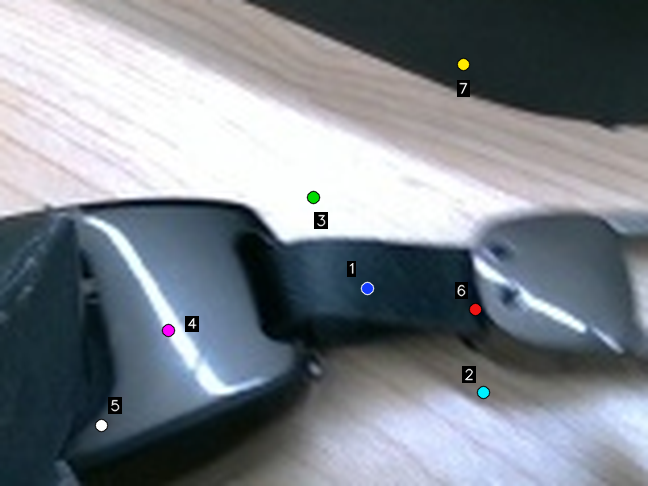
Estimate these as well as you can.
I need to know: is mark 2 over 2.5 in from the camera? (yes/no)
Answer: Yes.
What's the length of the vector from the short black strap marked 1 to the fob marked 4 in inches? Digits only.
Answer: 1.1
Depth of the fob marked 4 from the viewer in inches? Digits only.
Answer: 3.9
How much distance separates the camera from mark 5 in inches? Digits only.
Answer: 3.5
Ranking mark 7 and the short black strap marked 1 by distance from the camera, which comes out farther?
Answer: mark 7
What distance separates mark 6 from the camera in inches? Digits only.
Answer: 4.5
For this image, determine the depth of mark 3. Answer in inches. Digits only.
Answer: 5.3
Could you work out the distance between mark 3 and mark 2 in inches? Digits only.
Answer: 1.5
